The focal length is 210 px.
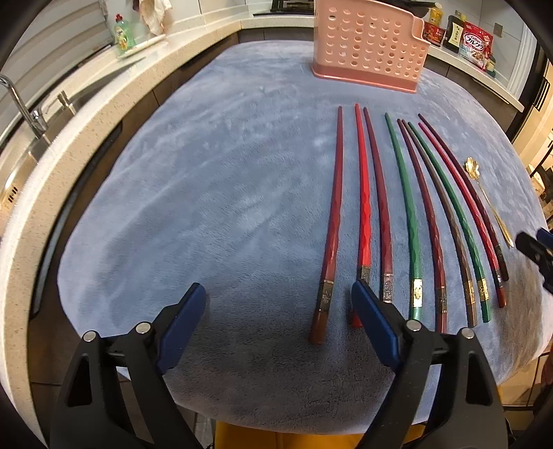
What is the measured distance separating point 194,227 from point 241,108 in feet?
0.515

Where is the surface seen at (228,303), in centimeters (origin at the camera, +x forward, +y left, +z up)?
(12.5, 3.1, -4.9)

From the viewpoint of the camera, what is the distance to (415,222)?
0.464 feet

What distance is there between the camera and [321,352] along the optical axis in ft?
0.356

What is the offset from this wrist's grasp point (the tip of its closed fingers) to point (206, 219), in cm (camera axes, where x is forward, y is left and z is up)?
(2.2, 5.2, 3.8)

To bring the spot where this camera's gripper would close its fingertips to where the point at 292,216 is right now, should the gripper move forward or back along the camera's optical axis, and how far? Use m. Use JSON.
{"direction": "forward", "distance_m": 0.021}

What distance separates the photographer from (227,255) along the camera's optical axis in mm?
139

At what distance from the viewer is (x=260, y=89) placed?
0.802 ft

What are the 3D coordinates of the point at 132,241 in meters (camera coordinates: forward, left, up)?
(0.145, 0.119, -0.014)

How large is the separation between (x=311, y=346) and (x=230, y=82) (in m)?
0.338

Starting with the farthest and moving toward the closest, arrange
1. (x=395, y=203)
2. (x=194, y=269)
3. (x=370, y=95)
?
(x=370, y=95)
(x=395, y=203)
(x=194, y=269)

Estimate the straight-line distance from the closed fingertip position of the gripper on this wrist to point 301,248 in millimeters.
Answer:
26

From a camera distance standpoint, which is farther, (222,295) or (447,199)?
(447,199)

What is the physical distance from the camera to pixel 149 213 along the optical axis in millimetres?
157

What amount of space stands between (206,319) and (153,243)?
0.237 feet

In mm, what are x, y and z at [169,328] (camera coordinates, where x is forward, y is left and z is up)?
(71, 44, -42)

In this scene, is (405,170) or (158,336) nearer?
(158,336)

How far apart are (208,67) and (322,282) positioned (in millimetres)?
424

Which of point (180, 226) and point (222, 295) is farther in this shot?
point (180, 226)

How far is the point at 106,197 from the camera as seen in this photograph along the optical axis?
166 millimetres

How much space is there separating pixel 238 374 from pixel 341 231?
0.117m

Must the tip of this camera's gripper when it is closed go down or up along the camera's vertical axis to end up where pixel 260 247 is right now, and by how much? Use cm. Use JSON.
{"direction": "up", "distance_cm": 1.9}

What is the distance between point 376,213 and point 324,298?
7.8cm

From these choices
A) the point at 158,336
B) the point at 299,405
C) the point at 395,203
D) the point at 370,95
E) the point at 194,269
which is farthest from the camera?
the point at 370,95

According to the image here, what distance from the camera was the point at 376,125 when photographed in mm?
204

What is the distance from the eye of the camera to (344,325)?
11.6 cm

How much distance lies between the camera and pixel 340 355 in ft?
0.351
